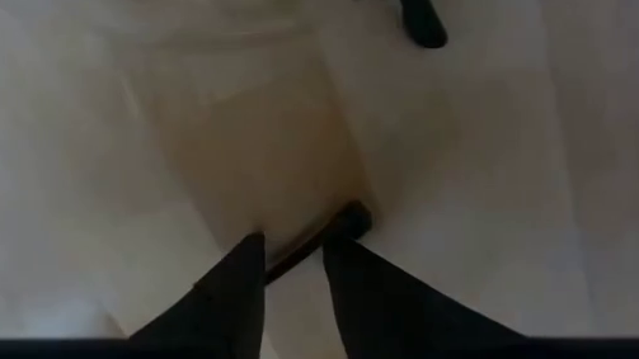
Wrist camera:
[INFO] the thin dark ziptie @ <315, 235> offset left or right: Right: 0.3 cm.
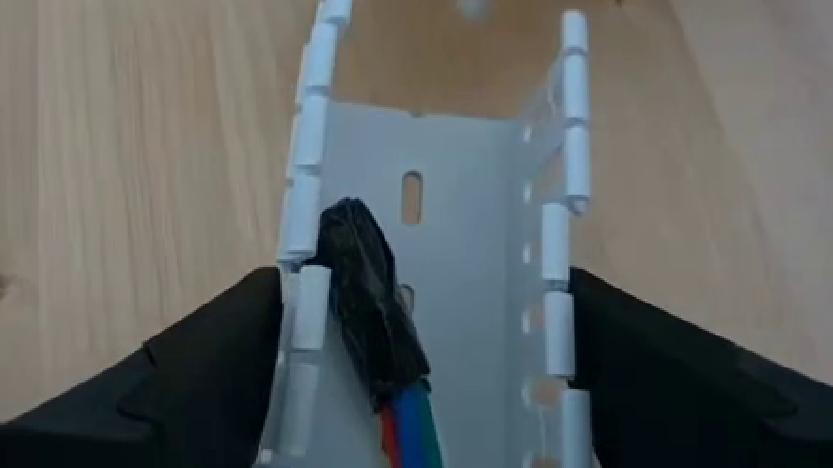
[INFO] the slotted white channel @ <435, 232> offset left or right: Right: 0.3 cm.
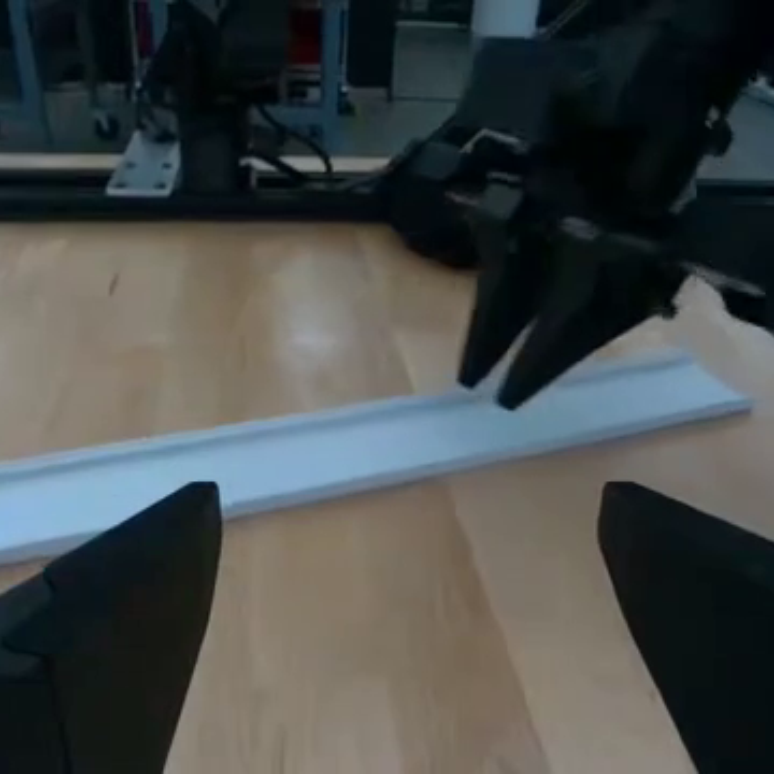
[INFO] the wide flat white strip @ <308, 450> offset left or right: Left: 3.4 cm.
